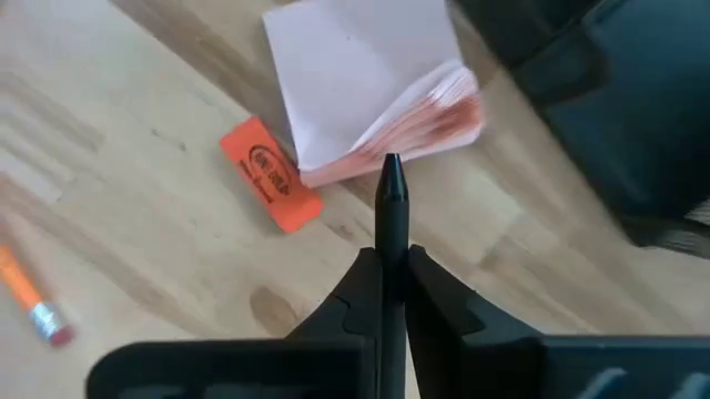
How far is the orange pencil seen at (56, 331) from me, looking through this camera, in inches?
Close to 6.1 in.
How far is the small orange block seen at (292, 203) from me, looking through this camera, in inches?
Close to 6.0 in.
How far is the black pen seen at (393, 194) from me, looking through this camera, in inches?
Close to 3.9 in.
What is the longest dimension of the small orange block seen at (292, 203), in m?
I'd guess 0.049 m.
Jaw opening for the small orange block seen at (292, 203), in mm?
Just about 20 mm.
